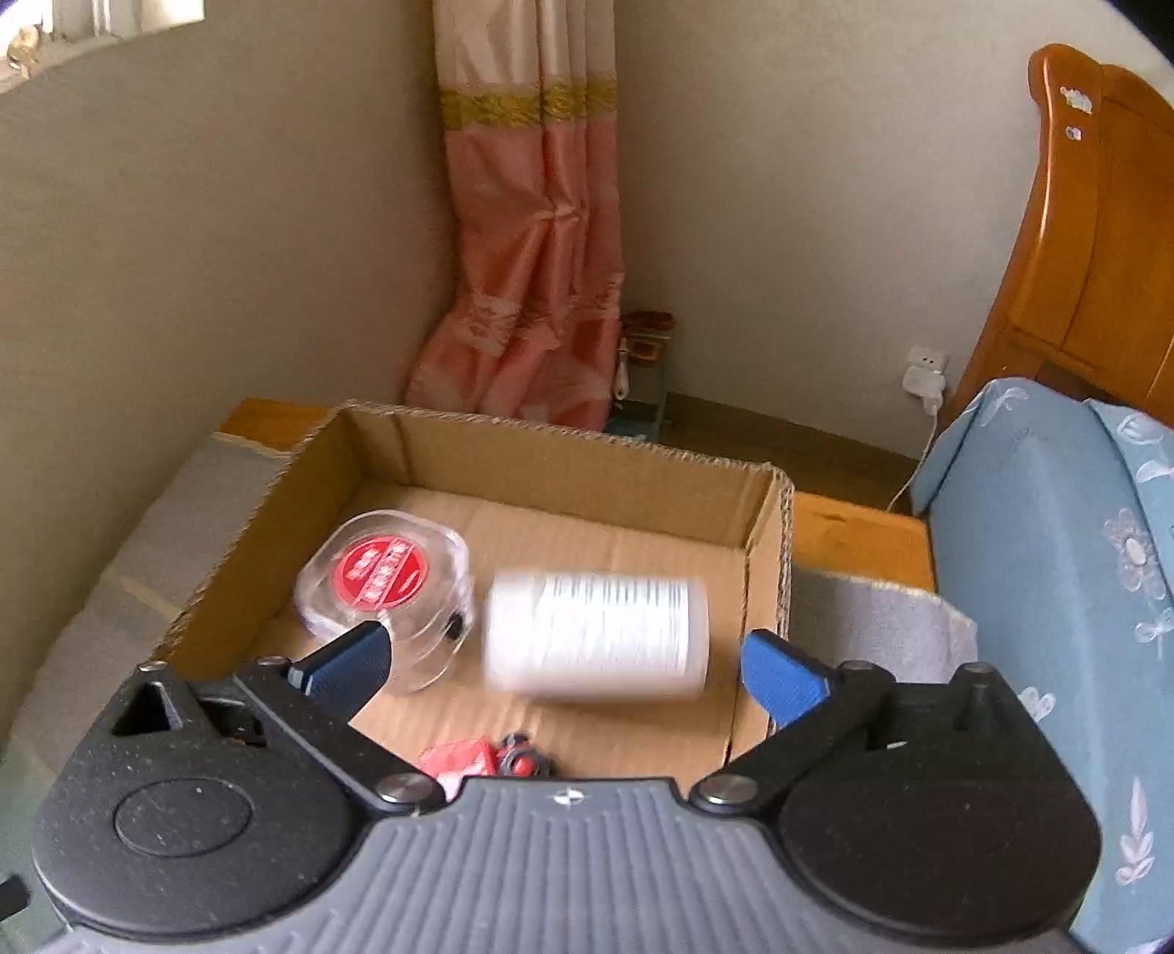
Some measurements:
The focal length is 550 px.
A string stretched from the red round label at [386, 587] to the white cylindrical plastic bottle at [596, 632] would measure 9.3 centimeters.
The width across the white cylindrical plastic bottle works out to 5.4 centimeters.
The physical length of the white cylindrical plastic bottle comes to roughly 9.3 centimeters.
